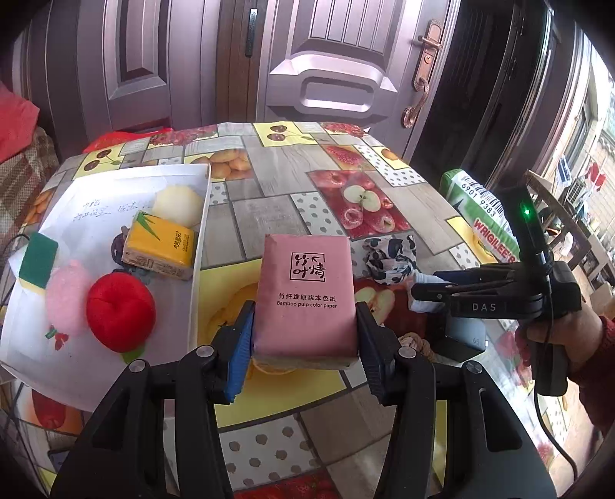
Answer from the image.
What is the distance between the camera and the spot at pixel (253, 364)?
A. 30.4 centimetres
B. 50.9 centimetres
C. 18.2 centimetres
C
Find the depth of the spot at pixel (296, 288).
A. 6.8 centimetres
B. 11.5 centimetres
B
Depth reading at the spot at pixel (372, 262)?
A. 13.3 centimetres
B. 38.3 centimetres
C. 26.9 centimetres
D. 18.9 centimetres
C
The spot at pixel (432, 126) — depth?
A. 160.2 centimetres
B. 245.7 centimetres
A
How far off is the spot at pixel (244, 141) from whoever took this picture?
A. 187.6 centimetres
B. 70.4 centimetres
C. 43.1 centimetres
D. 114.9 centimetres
C
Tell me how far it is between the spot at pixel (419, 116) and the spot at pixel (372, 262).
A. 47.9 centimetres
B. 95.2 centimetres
B
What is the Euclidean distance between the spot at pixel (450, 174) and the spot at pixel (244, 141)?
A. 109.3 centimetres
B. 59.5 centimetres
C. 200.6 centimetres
B
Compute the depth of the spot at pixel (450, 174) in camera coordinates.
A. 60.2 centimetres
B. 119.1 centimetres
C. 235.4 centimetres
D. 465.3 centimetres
A
